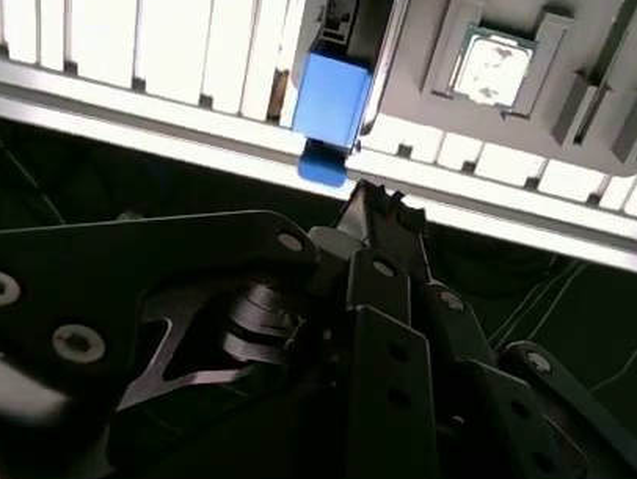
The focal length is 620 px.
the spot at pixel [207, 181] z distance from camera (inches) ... 51.3
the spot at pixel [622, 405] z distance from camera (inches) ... 60.3
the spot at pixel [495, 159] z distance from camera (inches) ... 14.4
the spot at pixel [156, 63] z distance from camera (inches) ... 14.1
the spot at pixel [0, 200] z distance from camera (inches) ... 53.8
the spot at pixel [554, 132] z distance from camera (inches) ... 13.3
